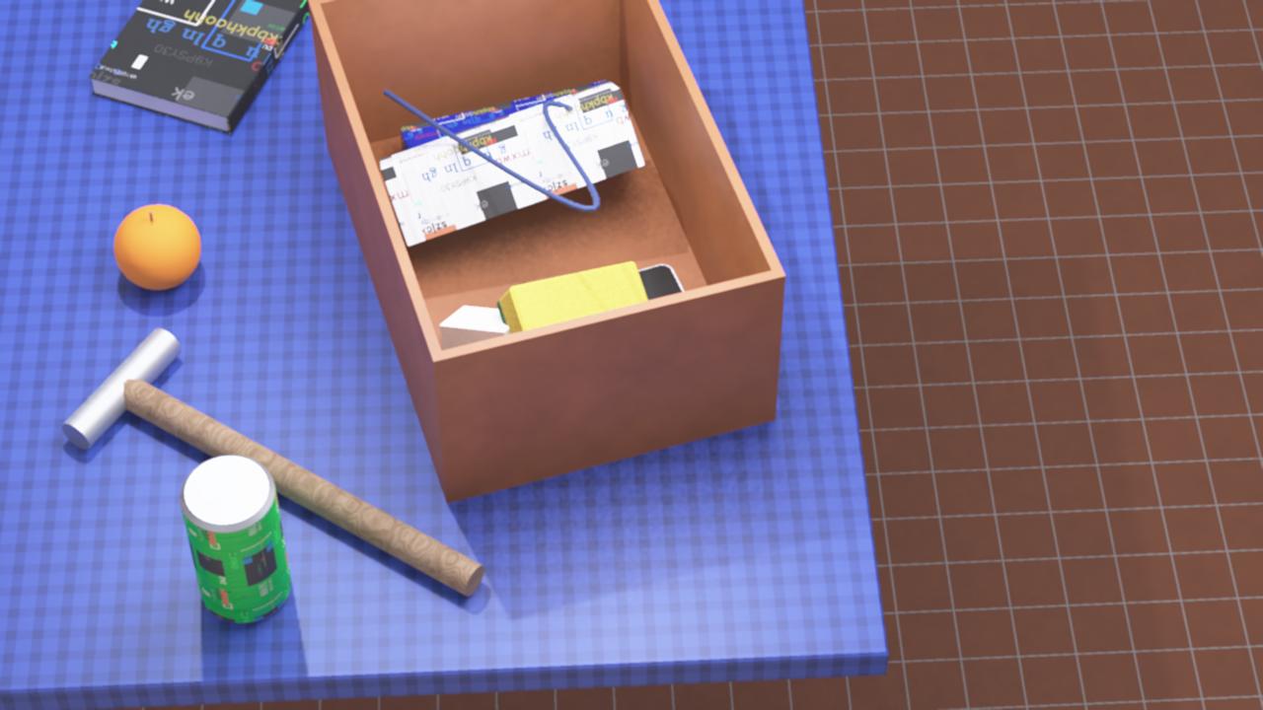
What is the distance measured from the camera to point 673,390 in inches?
78.14

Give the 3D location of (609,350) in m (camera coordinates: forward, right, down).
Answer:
(1.924, -0.016, -0.003)

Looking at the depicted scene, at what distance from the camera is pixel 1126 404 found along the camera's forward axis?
2969 mm

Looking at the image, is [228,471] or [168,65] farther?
[168,65]

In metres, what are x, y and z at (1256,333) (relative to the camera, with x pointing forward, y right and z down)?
(3.032, 0.705, -0.024)

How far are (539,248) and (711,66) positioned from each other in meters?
0.252

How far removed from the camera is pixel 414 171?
2.087 metres

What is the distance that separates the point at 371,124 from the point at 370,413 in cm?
28.3

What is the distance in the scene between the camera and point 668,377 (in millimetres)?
1970

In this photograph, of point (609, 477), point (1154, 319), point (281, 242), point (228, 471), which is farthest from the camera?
point (1154, 319)

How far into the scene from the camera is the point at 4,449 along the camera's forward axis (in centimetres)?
203.7

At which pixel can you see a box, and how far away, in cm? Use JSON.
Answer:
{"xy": [523, 144], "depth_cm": 209.3}

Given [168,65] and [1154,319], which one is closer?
[168,65]

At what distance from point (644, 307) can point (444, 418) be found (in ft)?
0.542

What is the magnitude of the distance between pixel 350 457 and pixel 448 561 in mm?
140

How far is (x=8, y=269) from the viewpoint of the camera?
7.049 feet

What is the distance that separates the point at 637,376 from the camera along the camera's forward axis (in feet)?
6.423

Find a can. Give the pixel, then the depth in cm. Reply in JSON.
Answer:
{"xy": [236, 538], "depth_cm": 185.3}

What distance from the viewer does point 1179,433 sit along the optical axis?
2944 millimetres
